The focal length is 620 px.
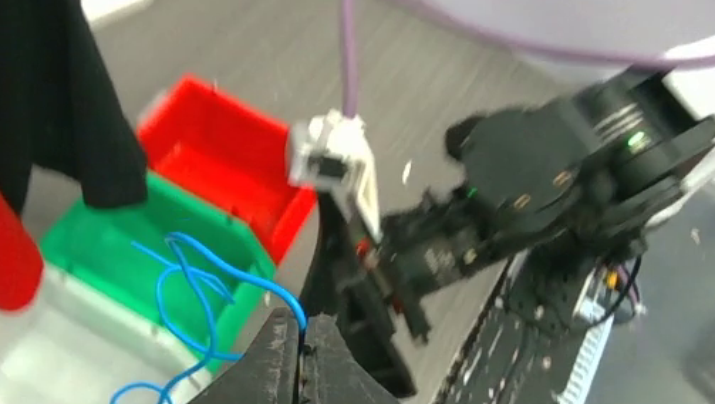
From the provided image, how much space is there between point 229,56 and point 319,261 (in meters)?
0.40

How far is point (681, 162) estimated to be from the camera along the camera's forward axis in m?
0.36

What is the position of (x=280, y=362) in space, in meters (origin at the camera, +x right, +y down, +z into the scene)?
(-0.013, 0.027, 0.103)

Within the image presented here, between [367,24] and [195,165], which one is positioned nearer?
[195,165]

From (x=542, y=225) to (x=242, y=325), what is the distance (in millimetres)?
305

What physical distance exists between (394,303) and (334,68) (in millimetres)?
465

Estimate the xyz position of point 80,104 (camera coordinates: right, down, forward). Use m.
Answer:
(-0.172, -0.060, 0.371)

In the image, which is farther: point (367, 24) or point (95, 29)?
point (367, 24)

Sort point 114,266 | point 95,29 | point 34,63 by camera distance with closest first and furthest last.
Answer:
point 34,63 < point 114,266 < point 95,29

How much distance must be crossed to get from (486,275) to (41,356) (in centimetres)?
46.1

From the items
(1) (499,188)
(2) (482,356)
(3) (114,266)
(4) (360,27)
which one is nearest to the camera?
(1) (499,188)

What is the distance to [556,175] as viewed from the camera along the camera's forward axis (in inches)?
12.36

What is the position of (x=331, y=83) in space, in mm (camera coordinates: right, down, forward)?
(-33, -146, 773)

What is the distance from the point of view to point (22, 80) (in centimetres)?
35.4

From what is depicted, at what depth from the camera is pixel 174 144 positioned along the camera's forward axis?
2.145ft

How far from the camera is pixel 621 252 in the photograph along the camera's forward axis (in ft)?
2.03

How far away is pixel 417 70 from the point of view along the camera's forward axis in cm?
82.6

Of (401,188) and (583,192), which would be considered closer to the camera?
(583,192)

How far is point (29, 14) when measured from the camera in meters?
0.33

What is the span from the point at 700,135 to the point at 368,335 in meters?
0.22

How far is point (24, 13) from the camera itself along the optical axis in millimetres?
325

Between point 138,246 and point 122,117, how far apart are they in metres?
0.23

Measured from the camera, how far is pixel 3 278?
15.93 inches
